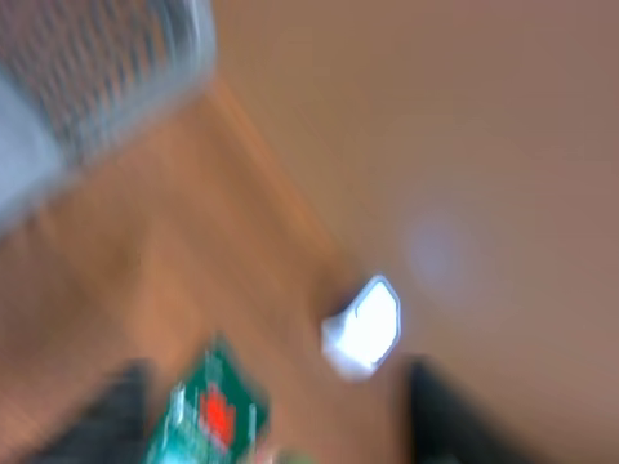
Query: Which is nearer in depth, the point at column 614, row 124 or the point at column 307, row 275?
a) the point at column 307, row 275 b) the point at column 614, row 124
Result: b
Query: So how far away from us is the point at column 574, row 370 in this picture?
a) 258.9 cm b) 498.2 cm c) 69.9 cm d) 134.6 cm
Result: c
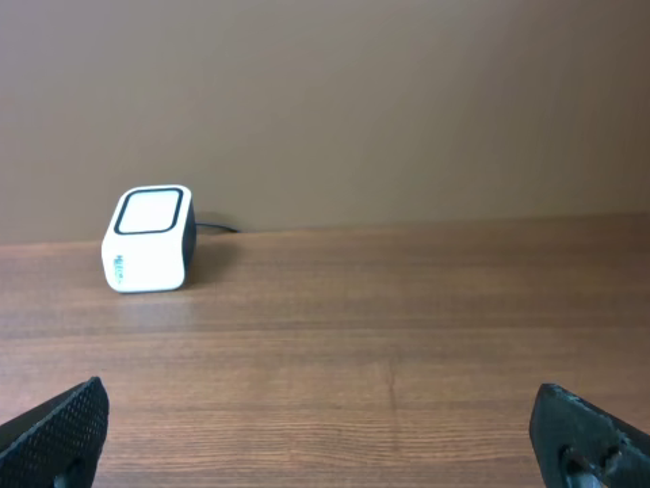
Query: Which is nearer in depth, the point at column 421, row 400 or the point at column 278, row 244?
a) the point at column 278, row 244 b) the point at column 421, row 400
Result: b
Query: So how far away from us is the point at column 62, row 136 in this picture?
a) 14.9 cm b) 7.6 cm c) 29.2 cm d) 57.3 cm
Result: d
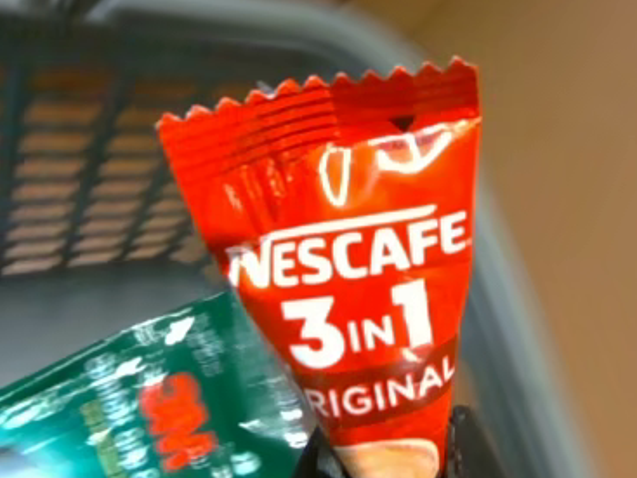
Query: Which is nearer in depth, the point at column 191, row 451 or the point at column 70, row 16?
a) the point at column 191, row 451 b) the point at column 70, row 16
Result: b
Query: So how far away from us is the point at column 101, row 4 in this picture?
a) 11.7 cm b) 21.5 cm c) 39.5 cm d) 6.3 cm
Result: b
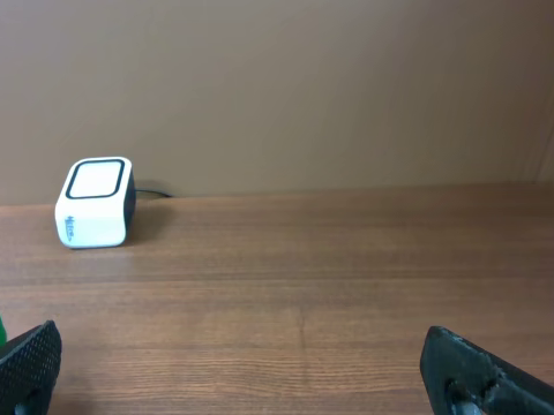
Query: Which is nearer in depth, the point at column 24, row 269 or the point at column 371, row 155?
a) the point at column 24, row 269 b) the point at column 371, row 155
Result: a
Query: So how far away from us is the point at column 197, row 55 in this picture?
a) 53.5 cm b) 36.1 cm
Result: a
